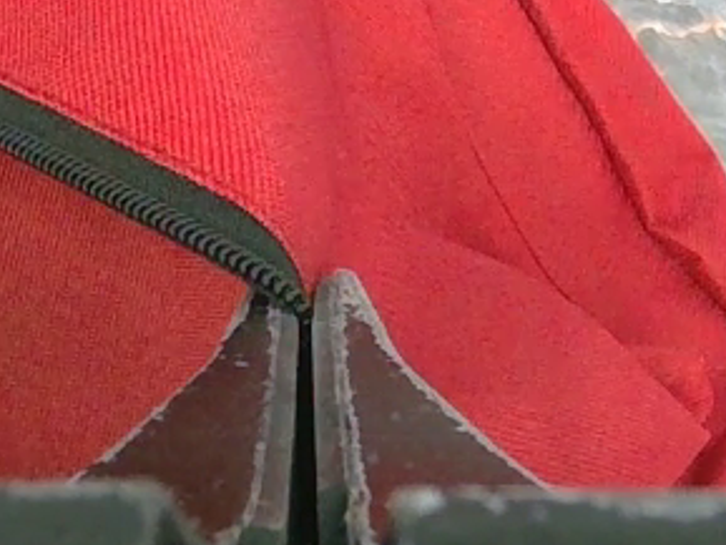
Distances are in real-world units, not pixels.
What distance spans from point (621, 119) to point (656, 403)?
0.082 meters

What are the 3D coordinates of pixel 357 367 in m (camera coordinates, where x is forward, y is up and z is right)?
(0.106, -0.009, -0.001)

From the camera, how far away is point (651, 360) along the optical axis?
1.006 feet

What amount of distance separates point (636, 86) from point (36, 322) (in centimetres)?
18.8

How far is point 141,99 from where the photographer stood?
16.0 cm

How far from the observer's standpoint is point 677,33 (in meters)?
0.433

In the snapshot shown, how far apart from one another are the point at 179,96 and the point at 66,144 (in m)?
0.019

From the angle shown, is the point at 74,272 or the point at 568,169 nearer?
the point at 74,272

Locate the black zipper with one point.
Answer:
(18, 154)

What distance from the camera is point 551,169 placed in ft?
1.009

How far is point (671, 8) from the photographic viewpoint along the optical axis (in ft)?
1.425

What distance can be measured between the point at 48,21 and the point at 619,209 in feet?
0.639

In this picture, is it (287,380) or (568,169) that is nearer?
(287,380)

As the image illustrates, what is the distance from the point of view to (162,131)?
15.7 cm

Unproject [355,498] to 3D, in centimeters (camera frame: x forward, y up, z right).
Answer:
(7.6, -1.5, -0.1)

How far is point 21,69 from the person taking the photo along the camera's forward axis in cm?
16.1

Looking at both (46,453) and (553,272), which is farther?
(553,272)

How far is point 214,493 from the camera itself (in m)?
0.077
